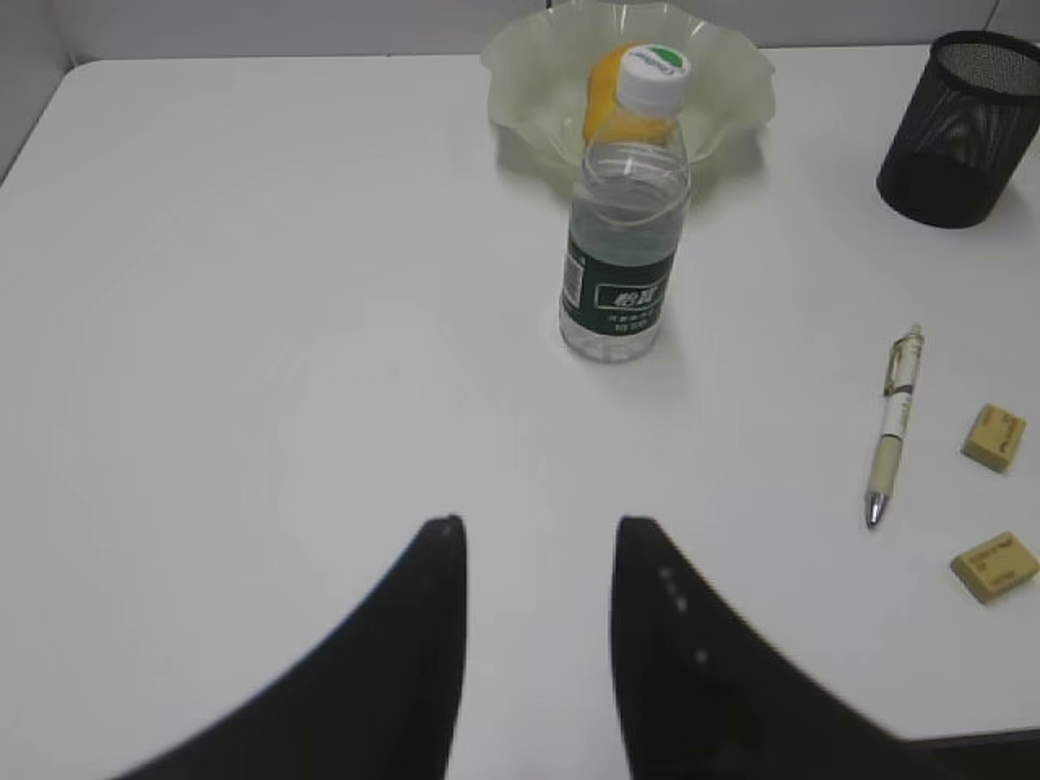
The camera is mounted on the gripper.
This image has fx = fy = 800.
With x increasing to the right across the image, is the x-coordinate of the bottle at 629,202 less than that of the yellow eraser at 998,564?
yes
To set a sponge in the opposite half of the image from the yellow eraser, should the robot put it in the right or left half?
left
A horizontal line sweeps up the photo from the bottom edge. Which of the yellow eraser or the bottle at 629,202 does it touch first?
the yellow eraser
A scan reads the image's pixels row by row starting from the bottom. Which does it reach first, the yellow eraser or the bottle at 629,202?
the yellow eraser
